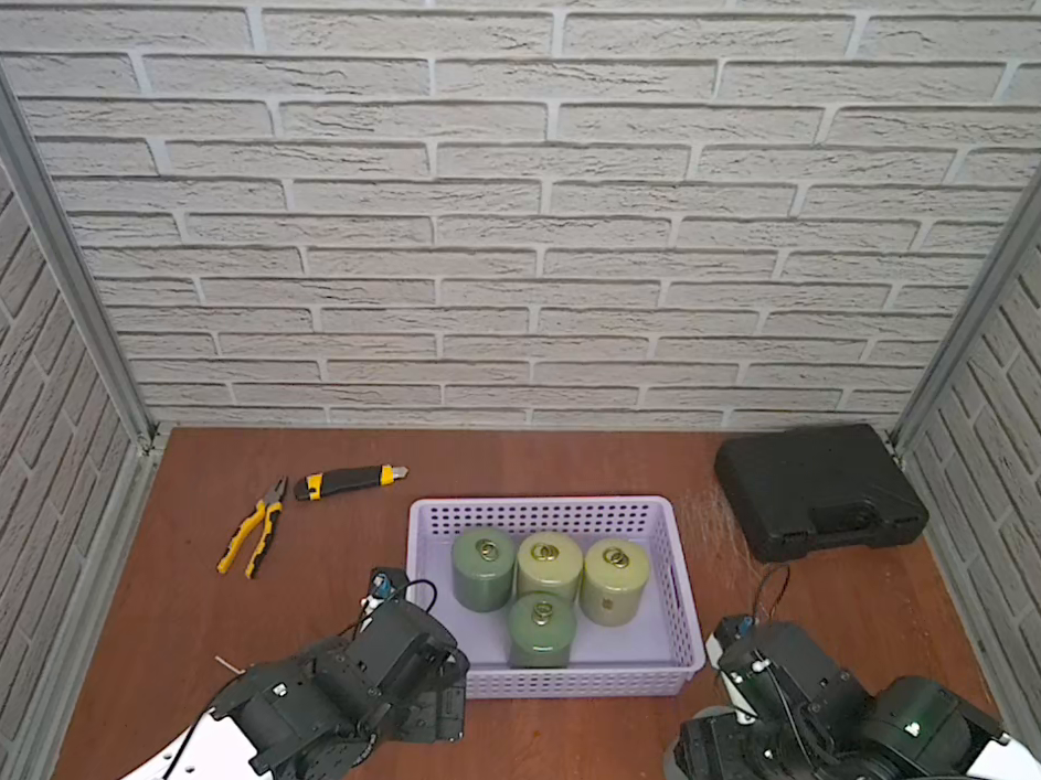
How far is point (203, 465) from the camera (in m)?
1.20
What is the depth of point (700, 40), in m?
0.83
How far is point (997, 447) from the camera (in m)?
1.05
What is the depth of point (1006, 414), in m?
1.04
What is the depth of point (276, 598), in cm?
106.0
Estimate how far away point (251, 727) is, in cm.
50.9
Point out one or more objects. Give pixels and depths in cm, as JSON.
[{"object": "black plastic tool case", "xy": [790, 493], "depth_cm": 108.1}, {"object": "yellow black utility knife", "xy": [315, 487], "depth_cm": 113.6}, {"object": "yellow black pliers", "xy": [267, 511], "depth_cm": 110.9}]
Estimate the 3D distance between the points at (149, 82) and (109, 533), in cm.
60.4
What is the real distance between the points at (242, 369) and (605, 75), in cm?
63.9
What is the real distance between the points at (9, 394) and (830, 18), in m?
0.98
